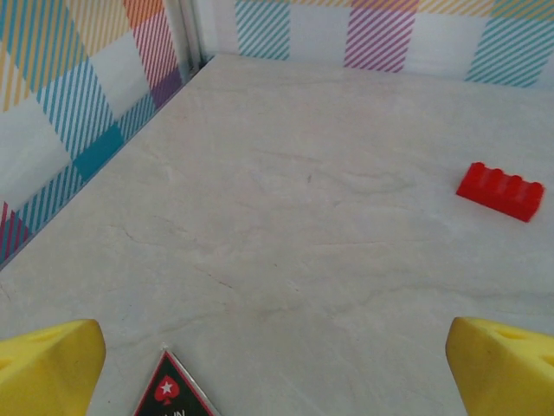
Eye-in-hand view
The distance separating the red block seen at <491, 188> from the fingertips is 29.5 centimetres.
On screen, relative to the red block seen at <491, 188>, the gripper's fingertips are lower.
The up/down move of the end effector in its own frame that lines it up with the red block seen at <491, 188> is 4.5 centimetres down.
